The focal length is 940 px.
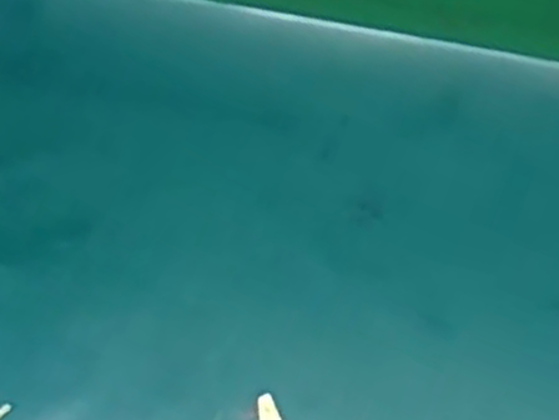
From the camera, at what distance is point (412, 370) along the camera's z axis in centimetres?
26.9

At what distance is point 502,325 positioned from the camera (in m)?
0.272

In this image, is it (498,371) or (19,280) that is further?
(19,280)

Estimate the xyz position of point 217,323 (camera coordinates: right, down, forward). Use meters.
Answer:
(-0.018, 0.034, 0.282)

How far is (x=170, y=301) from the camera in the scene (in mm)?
288

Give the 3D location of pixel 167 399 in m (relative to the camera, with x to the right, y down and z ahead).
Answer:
(-0.032, 0.054, 0.274)

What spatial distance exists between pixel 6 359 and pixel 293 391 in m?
0.086

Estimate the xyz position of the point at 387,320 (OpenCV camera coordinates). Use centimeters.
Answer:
(3.2, 3.3, 27.7)

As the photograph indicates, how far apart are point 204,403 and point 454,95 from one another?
12.6cm

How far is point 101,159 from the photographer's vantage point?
12.21 inches

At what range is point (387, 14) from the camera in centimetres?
34.0

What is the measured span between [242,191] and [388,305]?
60 mm

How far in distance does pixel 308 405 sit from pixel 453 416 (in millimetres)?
41

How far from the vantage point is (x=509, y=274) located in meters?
0.279

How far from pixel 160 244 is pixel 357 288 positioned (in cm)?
6.3

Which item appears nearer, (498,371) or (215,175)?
(498,371)

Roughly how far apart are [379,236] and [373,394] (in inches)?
1.98

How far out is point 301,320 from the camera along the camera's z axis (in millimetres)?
280

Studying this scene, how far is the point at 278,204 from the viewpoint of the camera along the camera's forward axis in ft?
0.982

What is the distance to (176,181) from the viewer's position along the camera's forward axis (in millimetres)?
305
